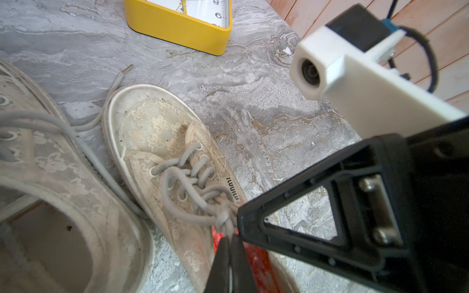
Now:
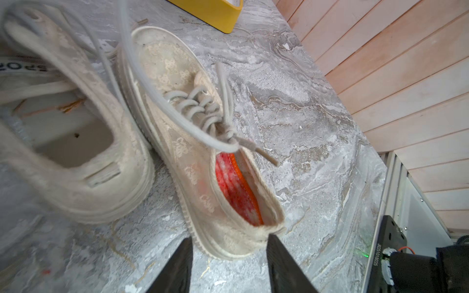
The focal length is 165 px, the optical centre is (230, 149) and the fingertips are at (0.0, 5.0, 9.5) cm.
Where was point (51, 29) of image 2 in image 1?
[26, 133]
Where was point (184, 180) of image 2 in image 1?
[186, 264]
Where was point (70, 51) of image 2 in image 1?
[46, 147]
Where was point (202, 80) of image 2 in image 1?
[194, 134]
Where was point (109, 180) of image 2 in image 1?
out of view
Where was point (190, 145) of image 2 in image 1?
[187, 223]
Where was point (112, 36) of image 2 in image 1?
[98, 94]
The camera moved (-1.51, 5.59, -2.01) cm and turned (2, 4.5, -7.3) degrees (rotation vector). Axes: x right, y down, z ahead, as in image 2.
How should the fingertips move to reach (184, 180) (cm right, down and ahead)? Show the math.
Match in image 1: (186, 264)
Lens distortion: small
With the camera's turn undone = (186, 264) rotated by (-2, -4.5, 7.3) degrees = (155, 268)
Parallax in y = 268 − 180 = 88 px
Pixels from centre = 268 − 149 = 119 px
Depth = (focal length × move down − pixels from centre × move ahead) / parallax = (165 × 5.59 − 119 × (-2.01)) / 88 = (922.35 − (-239.19)) / 88 = 1161.54 / 88 = 13.2 cm
Right of the camera ≈ -3.7 cm
Down from the camera ≈ 2.3 cm
Offset = (right, down, depth) − fingertips = (-3.7, 2.3, 13.2) − (0.0, 5.0, 9.5) = (-3.7, -2.7, 3.7) cm
Between the fingers? no
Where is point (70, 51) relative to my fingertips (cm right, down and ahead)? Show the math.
Match in image 1: (46, 147)
Lens distortion: small
With the camera's turn undone = (46, 147) rotated by (-2, -4.5, 7.3) degrees = (16, 126)
Parallax in y = 126 − 51 = 75 px
Pixels from centre = 126 − 149 = -23 px
Depth = (focal length × move down − pixels from centre × move ahead) / parallax = (165 × 5.59 − (-23) × (-2.01)) / 75 = (922.35 − 46.23) / 75 = 876.12 / 75 = 11.7 cm
Right of the camera ≈ -11.4 cm
Down from the camera ≈ -6.6 cm
Offset = (right, down, depth) − fingertips = (-11.4, -6.6, 11.7) − (0.0, 5.0, 9.5) = (-11.4, -11.6, 2.2) cm
Between the fingers? no
